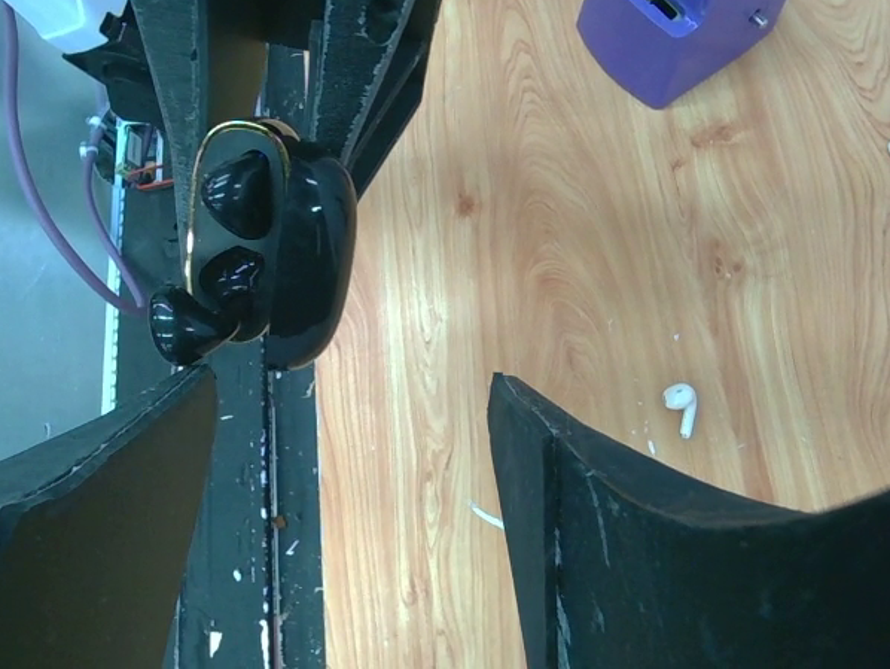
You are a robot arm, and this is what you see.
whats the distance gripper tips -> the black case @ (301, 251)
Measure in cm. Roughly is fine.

About 4 centimetres straight-line.

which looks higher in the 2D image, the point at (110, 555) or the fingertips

The fingertips are higher in the 2D image.

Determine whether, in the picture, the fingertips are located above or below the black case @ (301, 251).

The fingertips appear below the black case @ (301, 251) in the picture.

